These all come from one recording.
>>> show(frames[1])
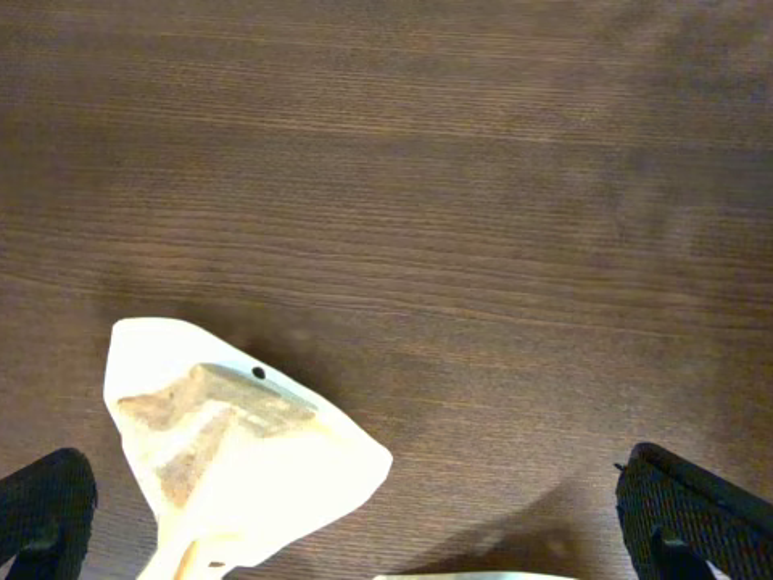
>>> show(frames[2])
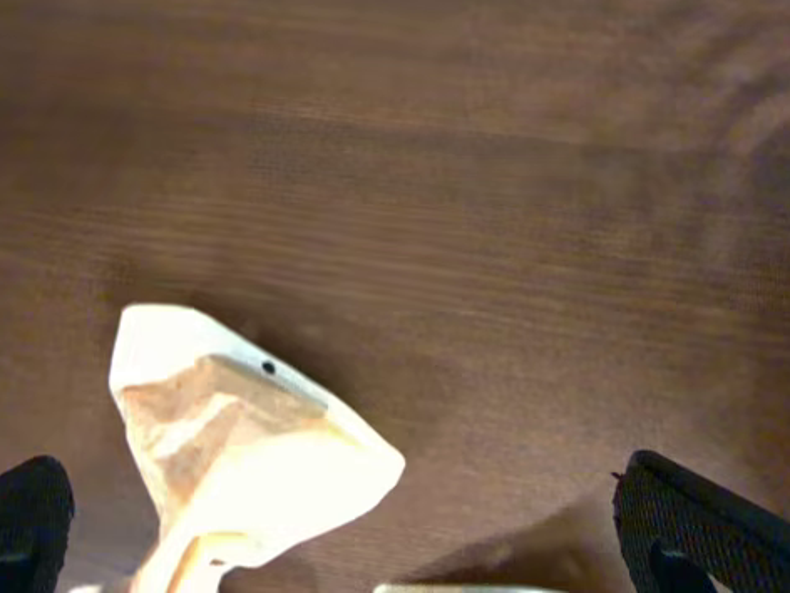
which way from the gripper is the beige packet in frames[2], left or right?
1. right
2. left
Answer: 2.
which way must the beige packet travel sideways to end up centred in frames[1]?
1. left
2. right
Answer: 2.
